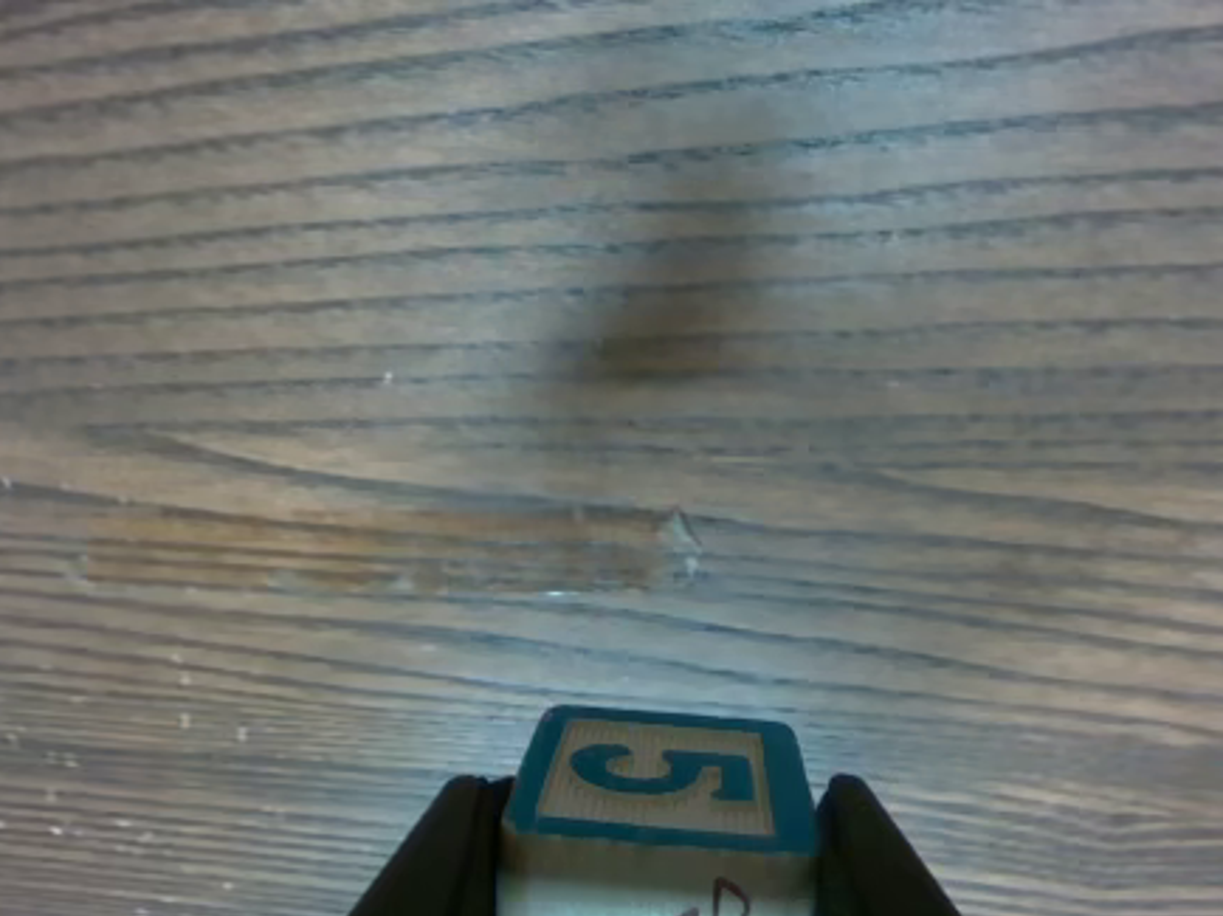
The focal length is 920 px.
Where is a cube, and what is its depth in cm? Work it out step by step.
Location: (657, 869)
Opposite edges: (502, 857), (811, 870)
Size in pixels = sqrt((811 - 502)**2 + (870 - 857)**2) = 309 px
Actual size ~ 2.7 cm
Depth = focal length * actual size / size in pixels = 920 * 2.7 / 309 = 8.0 cm
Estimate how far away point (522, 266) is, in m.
0.164
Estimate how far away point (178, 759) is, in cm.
20.3
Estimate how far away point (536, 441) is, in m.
0.174
